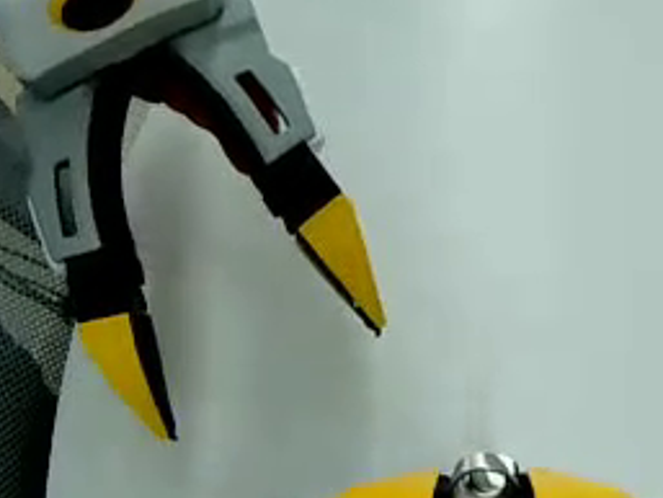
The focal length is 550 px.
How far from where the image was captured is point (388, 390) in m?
0.238

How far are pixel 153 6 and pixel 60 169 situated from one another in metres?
0.065

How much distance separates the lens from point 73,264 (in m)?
0.176

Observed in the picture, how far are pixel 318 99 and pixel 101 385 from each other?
202 millimetres

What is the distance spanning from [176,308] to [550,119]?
233mm

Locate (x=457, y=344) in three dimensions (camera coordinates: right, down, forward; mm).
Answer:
(57, 44, 243)

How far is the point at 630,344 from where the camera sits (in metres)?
0.228

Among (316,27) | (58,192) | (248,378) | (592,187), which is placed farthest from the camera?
(316,27)

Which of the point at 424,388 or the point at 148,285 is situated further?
the point at 148,285

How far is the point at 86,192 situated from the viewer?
17.4cm

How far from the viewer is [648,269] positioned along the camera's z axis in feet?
0.798

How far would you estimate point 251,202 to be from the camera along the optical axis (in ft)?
0.958

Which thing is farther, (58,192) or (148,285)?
(148,285)

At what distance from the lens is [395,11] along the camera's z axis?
0.350 meters

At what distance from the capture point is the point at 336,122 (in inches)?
12.17

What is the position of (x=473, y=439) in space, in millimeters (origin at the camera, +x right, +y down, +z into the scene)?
(58, 84, 222)

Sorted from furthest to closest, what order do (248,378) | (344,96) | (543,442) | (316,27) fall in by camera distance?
1. (316,27)
2. (344,96)
3. (248,378)
4. (543,442)

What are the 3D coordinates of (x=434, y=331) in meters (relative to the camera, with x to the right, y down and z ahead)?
(0.047, 0.038, 0.247)

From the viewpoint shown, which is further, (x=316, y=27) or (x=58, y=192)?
(x=316, y=27)

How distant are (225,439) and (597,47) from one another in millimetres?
328

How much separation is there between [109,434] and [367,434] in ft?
0.423

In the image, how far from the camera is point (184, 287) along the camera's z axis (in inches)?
10.79

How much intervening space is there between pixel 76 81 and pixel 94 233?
2.03 inches
